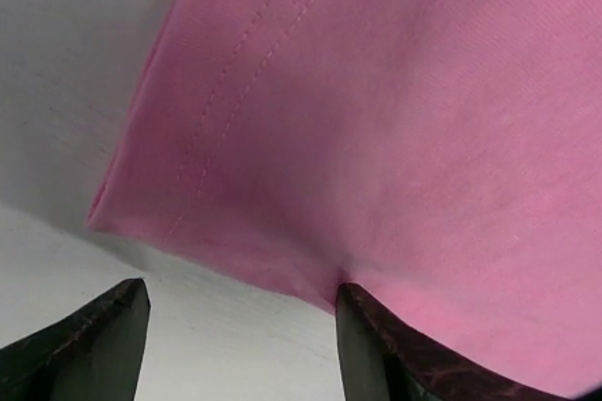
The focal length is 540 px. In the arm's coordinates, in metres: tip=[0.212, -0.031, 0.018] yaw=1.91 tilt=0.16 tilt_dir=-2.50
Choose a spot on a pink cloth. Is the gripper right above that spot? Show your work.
Pink cloth: at (435, 103)
Where the gripper would land: (241, 275)
Gap right in the image ≈ 0.042 m
Gap up in the image ≈ 0.057 m
Image right, in the arm's axes = (cos(yaw), sin(yaw)) = (cos(1.91), sin(1.91)) = (-0.333, 0.943)
Image up, in the arm's axes = (-sin(yaw), cos(yaw)) = (-0.943, -0.333)
Move = gap right · image right + gap up · image up = 0.042 · (-0.333, 0.943) + 0.057 · (-0.943, -0.333) = (-0.068, 0.021) m
Target = tip + move = (0.212, -0.031) + (-0.068, 0.021) = (0.144, -0.010) m
Distance to move = √((-0.068)² + 0.021²) = 0.071 m
Lined up (within 0.02 m)? 0.071 ≥ 0.02, so no
